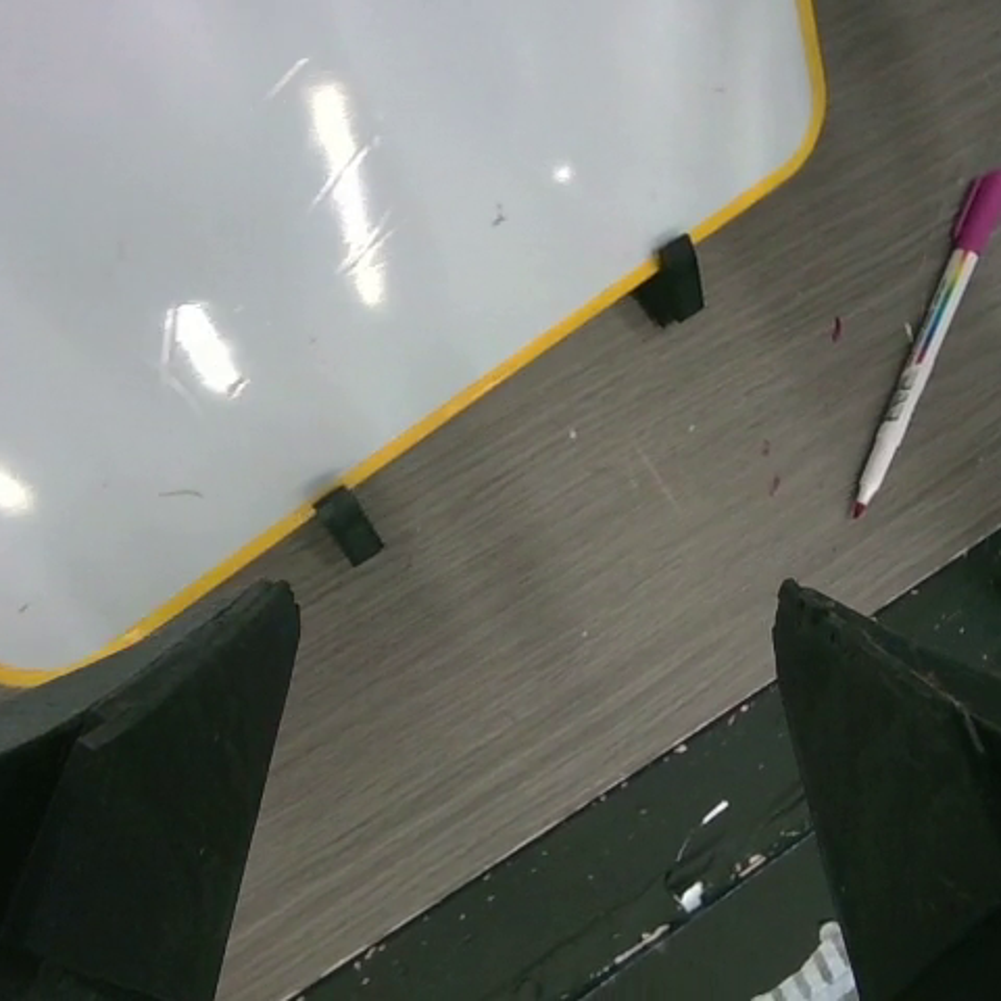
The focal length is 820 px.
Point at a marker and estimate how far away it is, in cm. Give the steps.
Position in the image: (989, 197)
Edge pixels: (855, 498), (999, 169)
Size in pixels = √((999 − 855)² + (498 − 169)²) = 359 px
Real size ≈ 16.2 cm
Depth = focal length × real size ÷ size in pixels = 820 × 16.2 ÷ 359 = 37.0 cm
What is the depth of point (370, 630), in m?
0.30
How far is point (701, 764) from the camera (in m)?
0.33
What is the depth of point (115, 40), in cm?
19.6
